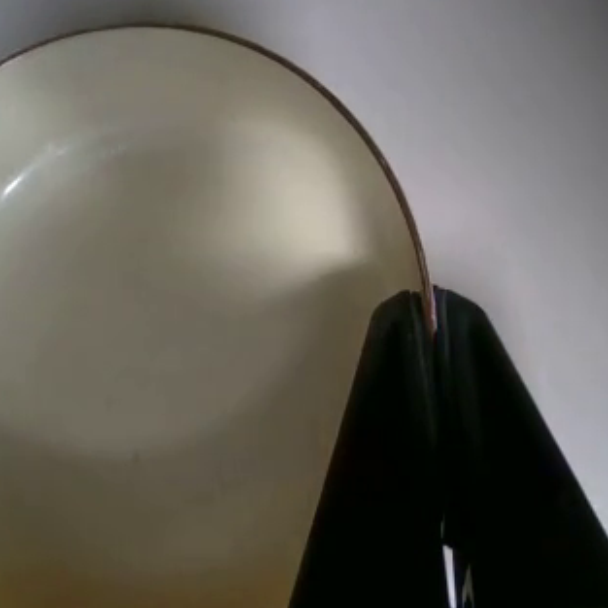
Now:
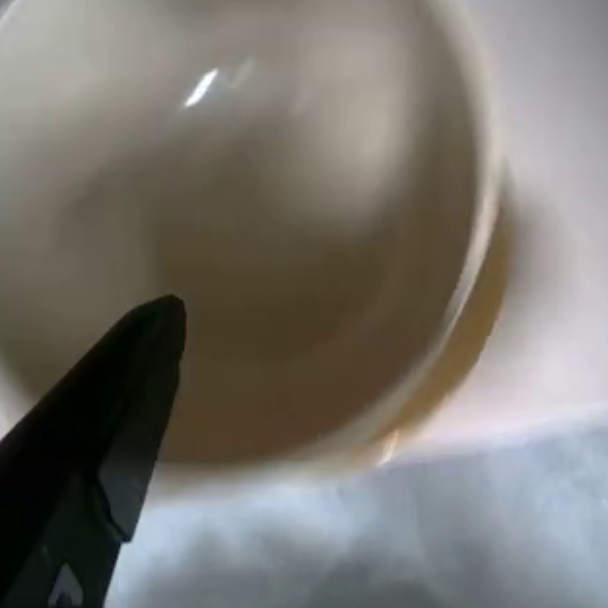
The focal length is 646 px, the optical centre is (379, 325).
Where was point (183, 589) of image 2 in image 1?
out of view
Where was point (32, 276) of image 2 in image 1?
out of view
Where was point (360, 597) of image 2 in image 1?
out of view
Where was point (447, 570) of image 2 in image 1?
out of view
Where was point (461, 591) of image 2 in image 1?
out of view
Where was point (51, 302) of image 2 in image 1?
out of view
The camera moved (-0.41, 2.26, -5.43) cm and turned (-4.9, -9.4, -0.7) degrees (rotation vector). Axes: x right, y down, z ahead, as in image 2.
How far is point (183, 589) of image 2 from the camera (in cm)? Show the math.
Same point in image 1: out of view, so can't triangulate
Estimated depth ~ 68.8 cm
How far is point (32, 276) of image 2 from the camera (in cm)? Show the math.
Same point in image 1: out of view, so can't triangulate
Estimated depth ~ 19.2 cm
